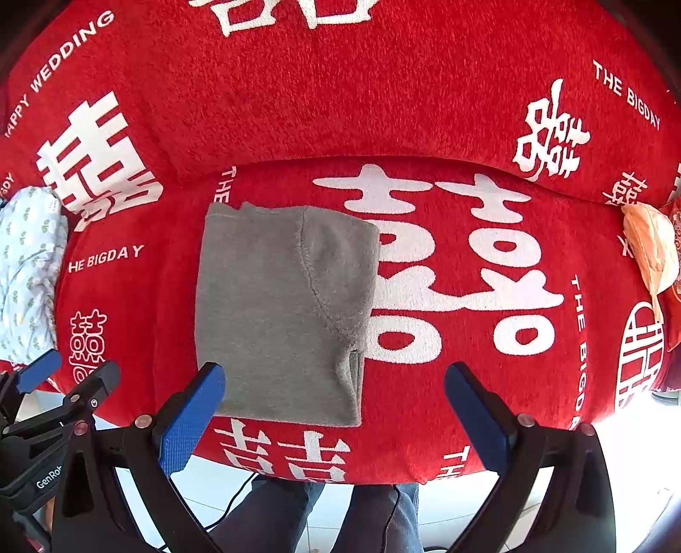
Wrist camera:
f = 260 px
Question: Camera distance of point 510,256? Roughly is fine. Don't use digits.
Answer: thirty-five centimetres

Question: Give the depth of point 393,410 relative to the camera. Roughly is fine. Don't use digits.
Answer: thirty-two centimetres

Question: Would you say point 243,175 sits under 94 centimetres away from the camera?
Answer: yes

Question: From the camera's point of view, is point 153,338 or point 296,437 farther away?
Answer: point 153,338

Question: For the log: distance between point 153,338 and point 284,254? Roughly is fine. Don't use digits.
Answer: thirty-two centimetres

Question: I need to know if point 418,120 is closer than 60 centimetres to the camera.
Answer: yes

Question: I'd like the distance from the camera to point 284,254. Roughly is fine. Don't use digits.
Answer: thirty-three centimetres

